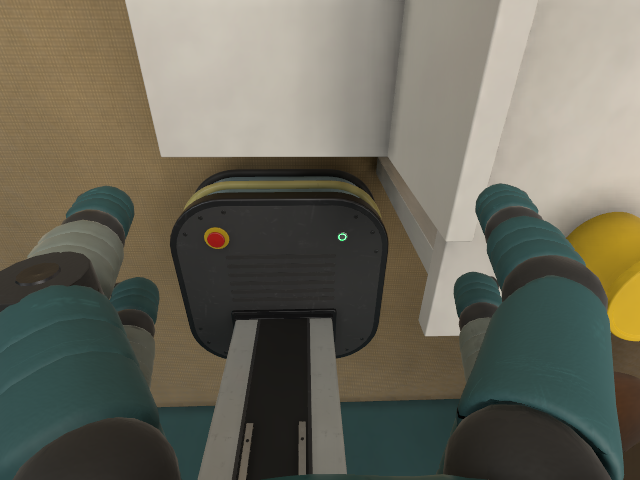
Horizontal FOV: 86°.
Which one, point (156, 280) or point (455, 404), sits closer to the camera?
point (156, 280)

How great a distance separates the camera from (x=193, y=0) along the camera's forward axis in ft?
1.346

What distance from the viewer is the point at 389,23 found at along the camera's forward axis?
0.430 metres

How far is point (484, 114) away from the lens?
0.249 m

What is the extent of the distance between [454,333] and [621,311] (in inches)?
6.66

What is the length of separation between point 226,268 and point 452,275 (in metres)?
0.464

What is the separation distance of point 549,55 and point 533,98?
0.106ft

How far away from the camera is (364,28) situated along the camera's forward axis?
1.415 feet

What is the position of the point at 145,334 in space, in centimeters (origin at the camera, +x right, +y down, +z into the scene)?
(-5.5, 3.0, 10.9)

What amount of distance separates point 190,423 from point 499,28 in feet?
4.732

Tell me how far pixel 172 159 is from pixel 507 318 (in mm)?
887

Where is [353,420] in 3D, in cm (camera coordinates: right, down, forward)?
(12.4, 66.9, 127.6)

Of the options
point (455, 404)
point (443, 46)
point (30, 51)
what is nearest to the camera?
point (443, 46)

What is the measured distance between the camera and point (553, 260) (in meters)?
0.074

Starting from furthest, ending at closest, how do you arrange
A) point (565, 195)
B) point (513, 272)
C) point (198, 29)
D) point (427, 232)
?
point (427, 232)
point (198, 29)
point (565, 195)
point (513, 272)

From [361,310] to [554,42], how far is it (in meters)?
0.600

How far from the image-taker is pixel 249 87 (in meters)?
0.461

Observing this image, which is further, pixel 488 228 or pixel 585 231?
pixel 585 231

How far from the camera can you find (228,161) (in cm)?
83.8

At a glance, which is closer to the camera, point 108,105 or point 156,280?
point 108,105

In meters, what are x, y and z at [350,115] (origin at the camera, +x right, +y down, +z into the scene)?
(0.043, -0.175, 0.484)

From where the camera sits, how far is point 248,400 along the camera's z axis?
0.583 m

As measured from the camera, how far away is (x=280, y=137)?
0.496 m
